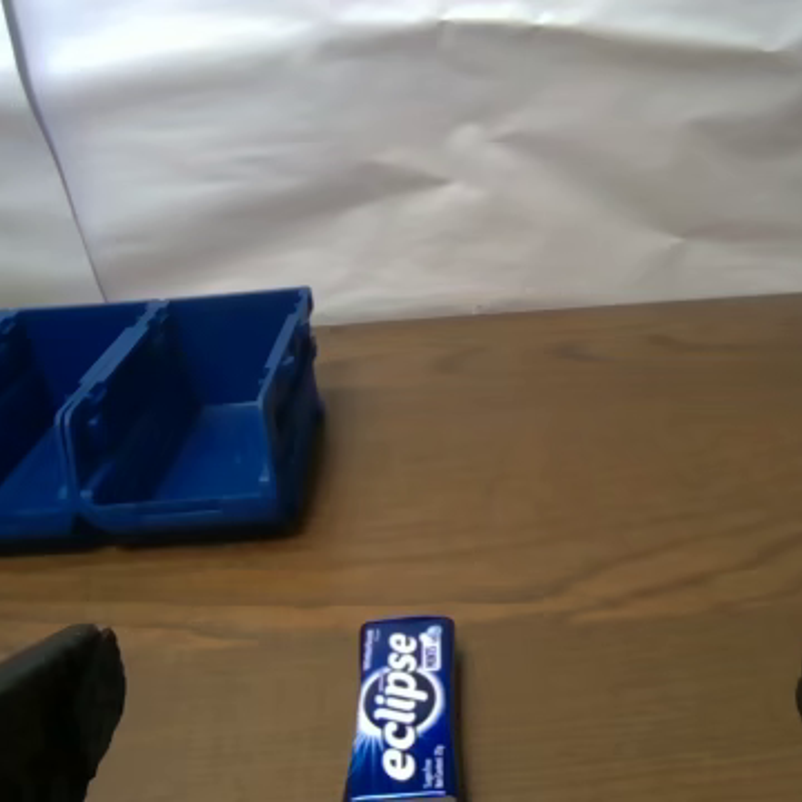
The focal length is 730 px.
Moving the blue pack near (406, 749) over to the blue plastic three-compartment tray near (103, 422) requires a horizontal shift in the frame to the left.
best vertical move in the frame to get closer to the blue pack: down
In image terms, the vertical direction the blue plastic three-compartment tray near (103, 422) must move to reach the blue pack is down.
Compared with the blue plastic three-compartment tray near (103, 422), the blue pack is, in distance from the camera, closer.
